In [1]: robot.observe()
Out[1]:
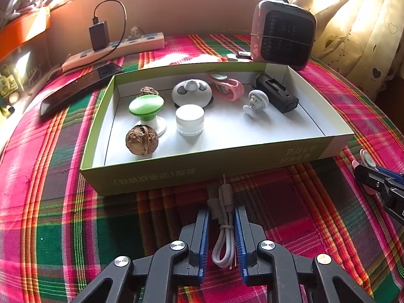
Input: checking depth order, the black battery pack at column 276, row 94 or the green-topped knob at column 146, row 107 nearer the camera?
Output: The green-topped knob.
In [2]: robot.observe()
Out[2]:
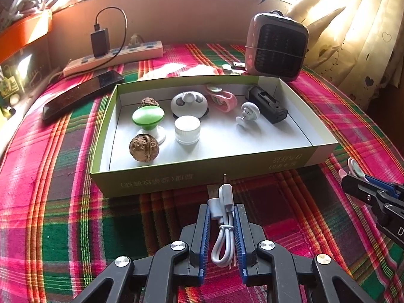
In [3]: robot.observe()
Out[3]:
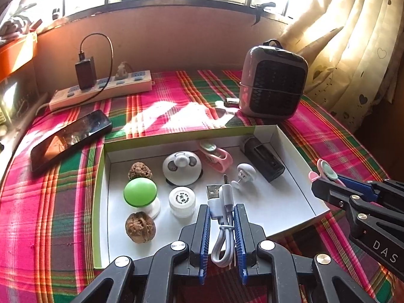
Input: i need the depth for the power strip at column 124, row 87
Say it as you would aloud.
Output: Thirty-three centimetres.
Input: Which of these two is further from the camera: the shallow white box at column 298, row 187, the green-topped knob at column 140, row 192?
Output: The shallow white box.
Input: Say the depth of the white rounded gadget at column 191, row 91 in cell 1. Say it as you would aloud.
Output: Nineteen centimetres.
